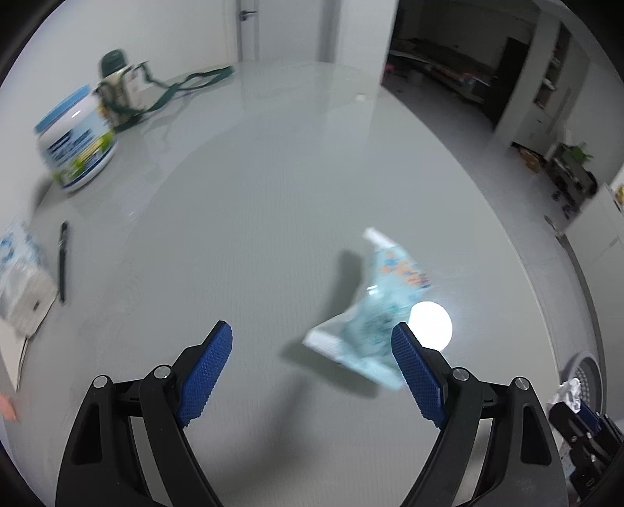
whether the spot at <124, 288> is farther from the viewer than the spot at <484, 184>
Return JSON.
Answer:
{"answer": false}
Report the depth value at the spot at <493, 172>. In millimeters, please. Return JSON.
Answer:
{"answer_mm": 1694}
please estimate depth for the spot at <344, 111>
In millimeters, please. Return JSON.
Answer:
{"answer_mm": 369}
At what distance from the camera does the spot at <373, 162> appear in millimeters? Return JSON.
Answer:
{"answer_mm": 290}
